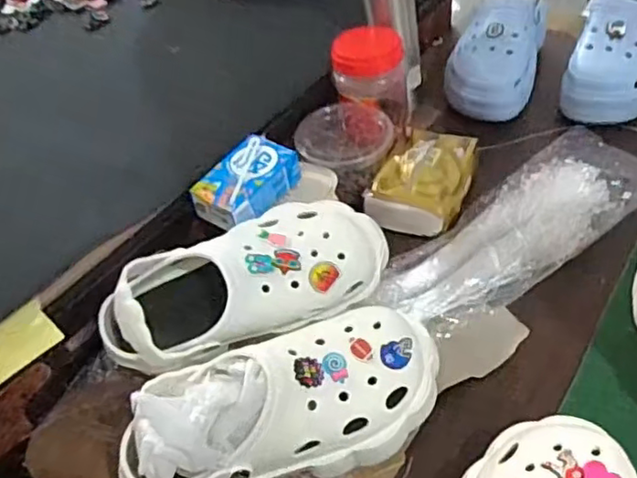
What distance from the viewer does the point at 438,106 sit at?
0.884m

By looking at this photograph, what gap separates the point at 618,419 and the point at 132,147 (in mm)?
647

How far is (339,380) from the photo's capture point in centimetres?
50.1

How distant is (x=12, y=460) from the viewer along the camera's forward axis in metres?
0.627

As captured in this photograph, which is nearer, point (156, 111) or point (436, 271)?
point (436, 271)

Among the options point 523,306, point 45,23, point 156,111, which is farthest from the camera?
point 45,23

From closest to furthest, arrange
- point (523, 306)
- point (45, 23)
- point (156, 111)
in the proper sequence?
point (523, 306) → point (156, 111) → point (45, 23)

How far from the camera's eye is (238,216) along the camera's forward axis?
0.652 metres

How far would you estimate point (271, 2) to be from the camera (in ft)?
3.284

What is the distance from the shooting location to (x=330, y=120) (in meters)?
0.760

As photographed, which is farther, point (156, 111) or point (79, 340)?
point (156, 111)

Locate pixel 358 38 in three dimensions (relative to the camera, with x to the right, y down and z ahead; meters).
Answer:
(0.052, -0.255, 0.814)

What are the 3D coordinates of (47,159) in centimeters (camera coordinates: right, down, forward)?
(-32.1, -9.4, 76.9)

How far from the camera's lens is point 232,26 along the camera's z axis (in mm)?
962

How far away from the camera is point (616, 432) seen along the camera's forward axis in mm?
524

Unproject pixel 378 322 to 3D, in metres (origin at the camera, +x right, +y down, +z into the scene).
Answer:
(0.051, 0.070, 0.526)

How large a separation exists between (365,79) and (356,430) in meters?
0.442

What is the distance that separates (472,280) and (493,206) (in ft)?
0.341

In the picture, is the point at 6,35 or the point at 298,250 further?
the point at 6,35

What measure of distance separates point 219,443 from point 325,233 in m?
0.211

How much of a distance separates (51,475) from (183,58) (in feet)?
1.907

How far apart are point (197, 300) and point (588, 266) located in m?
0.394

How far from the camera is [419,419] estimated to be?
1.759ft
